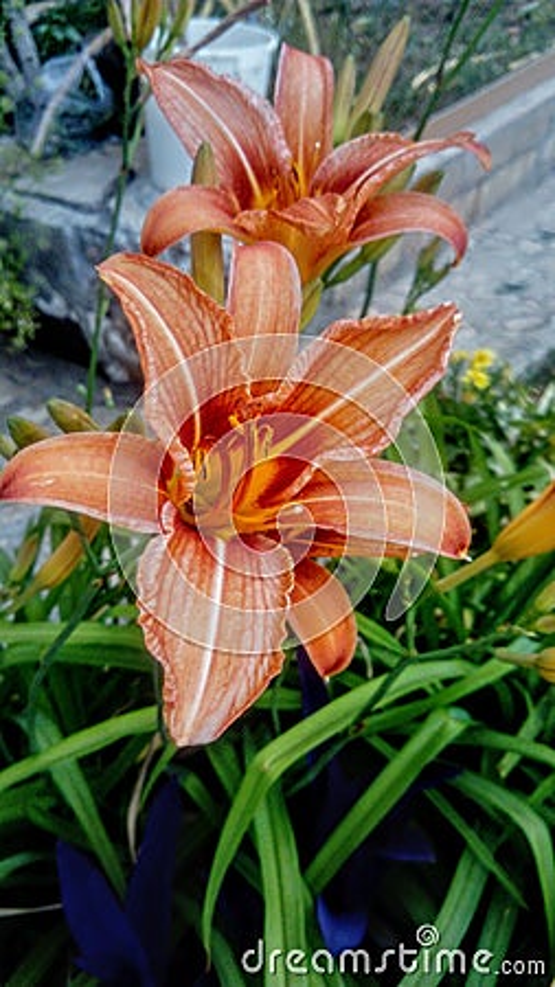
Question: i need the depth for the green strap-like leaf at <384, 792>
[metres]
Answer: 0.616 metres.

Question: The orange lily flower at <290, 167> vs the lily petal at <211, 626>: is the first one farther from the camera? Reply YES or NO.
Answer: YES.

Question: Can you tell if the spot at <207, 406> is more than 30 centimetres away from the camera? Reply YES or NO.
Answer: YES.

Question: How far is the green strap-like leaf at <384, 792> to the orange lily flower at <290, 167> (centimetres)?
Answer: 22.7 centimetres.

